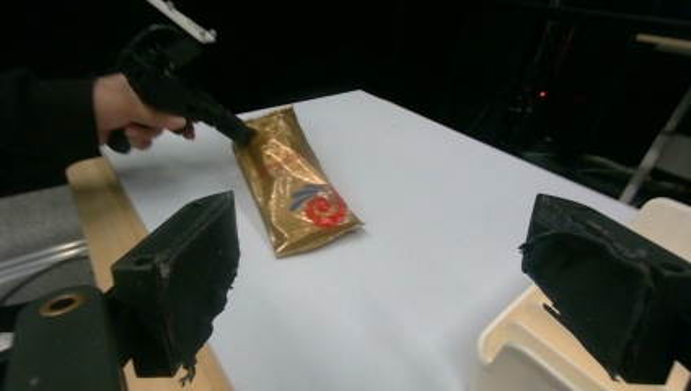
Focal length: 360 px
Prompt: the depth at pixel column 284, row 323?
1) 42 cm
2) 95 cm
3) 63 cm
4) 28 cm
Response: 4) 28 cm

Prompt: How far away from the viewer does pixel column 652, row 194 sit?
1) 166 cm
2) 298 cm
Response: 1) 166 cm

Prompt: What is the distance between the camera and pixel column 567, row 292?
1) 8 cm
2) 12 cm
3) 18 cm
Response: 1) 8 cm

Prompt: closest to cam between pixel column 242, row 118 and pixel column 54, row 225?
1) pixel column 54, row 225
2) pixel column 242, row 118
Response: 2) pixel column 242, row 118

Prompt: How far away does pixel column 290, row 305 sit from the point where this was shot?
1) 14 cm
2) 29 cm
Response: 2) 29 cm

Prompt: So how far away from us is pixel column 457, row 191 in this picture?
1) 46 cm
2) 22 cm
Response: 1) 46 cm

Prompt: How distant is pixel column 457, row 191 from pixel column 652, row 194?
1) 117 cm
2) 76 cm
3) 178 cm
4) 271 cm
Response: 3) 178 cm

